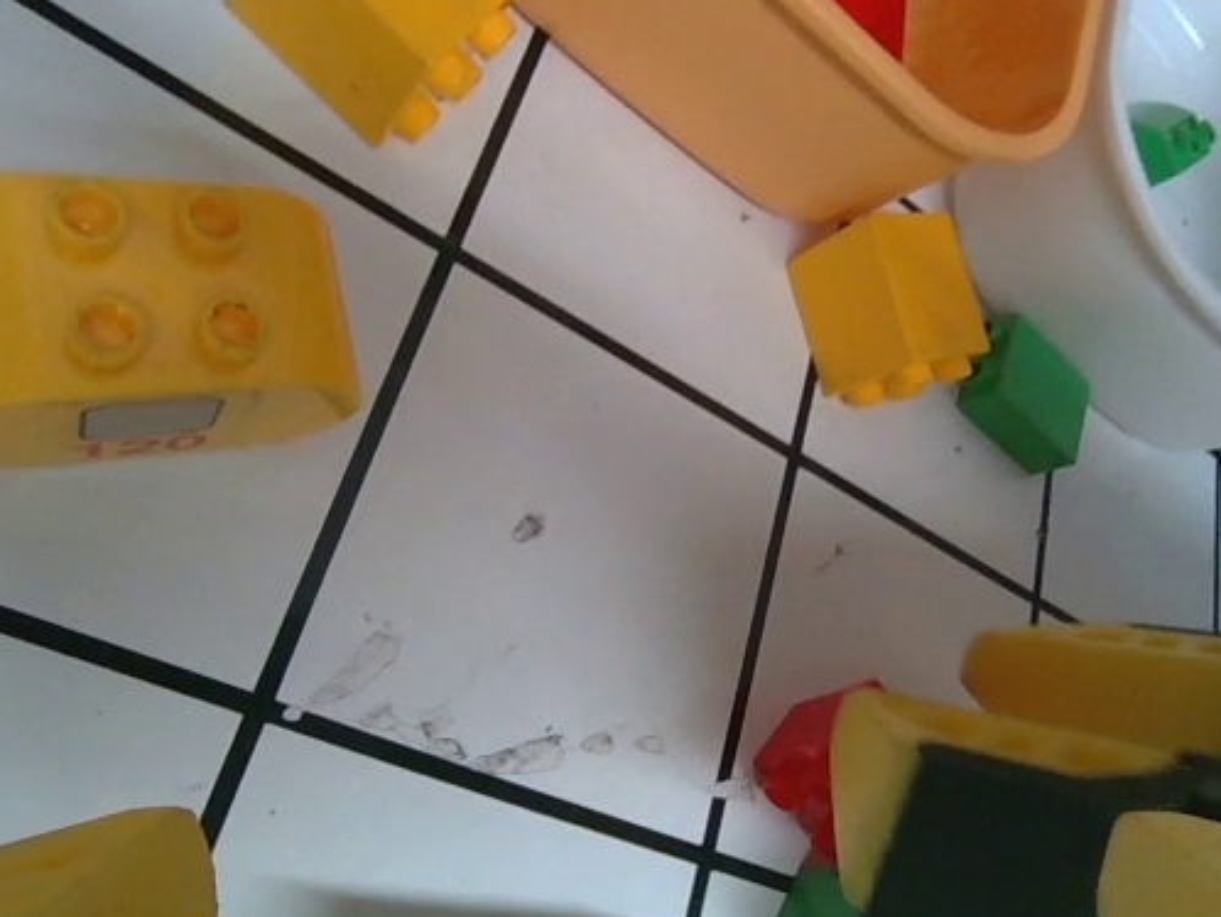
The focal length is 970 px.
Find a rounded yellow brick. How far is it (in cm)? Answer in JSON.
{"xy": [89, 216], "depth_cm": 13.0}
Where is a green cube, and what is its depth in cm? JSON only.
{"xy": [1026, 395], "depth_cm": 28.4}
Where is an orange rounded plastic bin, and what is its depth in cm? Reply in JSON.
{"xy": [682, 8], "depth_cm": 20.1}
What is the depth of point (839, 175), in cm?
23.2
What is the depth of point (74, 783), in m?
0.15
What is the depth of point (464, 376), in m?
0.20
